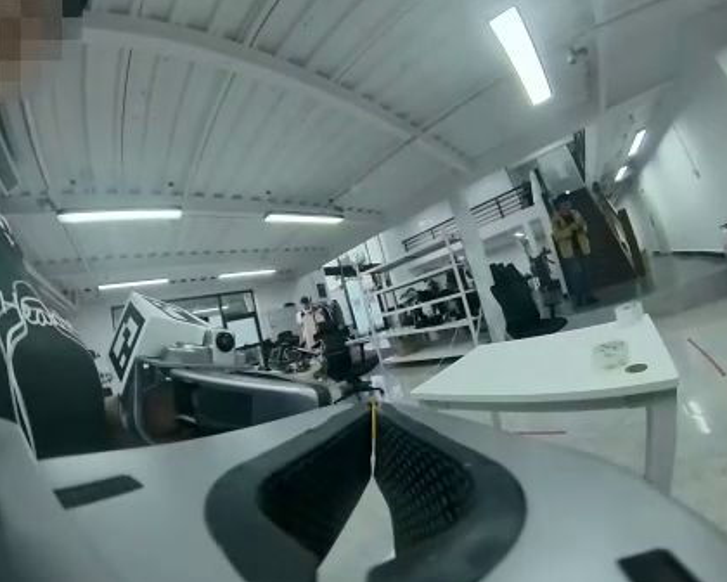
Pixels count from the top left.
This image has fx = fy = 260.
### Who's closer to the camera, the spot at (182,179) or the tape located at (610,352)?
Going with the tape located at (610,352).

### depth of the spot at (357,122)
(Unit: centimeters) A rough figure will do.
213 cm from the camera.

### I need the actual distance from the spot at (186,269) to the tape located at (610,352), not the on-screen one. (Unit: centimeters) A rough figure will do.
My estimate is 528 cm.

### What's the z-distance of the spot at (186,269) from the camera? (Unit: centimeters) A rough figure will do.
Close to 417 cm.

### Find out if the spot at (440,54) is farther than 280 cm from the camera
No

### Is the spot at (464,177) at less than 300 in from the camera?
Yes

